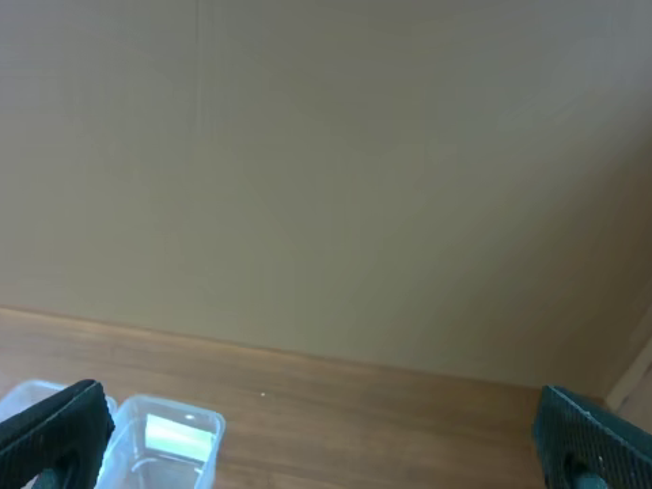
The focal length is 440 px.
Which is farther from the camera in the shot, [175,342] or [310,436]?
[175,342]

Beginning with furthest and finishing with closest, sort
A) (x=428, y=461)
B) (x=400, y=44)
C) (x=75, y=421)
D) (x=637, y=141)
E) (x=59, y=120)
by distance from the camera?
(x=428, y=461) → (x=59, y=120) → (x=637, y=141) → (x=400, y=44) → (x=75, y=421)

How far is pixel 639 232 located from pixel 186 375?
2.353ft

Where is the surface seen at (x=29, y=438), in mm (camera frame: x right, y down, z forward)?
(-48, 31, 69)

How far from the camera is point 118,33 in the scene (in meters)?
0.535

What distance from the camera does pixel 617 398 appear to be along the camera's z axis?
0.769 m

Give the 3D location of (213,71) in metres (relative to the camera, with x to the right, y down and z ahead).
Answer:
(-0.142, -0.219, 0.552)

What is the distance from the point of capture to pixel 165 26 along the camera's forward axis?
528 mm

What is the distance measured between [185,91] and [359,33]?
0.765ft

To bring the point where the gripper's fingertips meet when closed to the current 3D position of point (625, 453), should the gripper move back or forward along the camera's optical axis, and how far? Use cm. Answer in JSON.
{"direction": "back", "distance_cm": 2.7}

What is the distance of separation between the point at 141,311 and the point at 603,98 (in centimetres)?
76.2

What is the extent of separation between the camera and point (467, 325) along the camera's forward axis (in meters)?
0.736

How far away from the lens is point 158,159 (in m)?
0.620

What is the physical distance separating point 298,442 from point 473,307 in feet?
1.126

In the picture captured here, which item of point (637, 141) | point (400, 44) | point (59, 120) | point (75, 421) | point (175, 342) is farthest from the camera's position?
point (175, 342)

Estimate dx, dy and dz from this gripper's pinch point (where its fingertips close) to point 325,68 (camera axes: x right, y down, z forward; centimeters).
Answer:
(0.0, -25.2, 44.7)

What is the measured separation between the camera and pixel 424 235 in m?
0.655

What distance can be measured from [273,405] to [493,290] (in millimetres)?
390

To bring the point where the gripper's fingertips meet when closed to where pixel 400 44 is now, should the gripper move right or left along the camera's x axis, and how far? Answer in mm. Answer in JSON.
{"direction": "right", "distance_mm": 89}

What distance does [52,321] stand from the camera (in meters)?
0.776

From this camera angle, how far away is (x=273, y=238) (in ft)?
2.209

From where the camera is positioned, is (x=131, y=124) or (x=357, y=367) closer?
(x=131, y=124)

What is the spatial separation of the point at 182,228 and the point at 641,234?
2.213 ft

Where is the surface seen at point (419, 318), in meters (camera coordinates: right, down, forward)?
(0.154, 0.123, 0.734)

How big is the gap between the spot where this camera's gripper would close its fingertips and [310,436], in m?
0.609

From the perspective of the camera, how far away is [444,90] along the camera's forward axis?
546 millimetres

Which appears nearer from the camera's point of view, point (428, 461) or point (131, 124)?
point (131, 124)
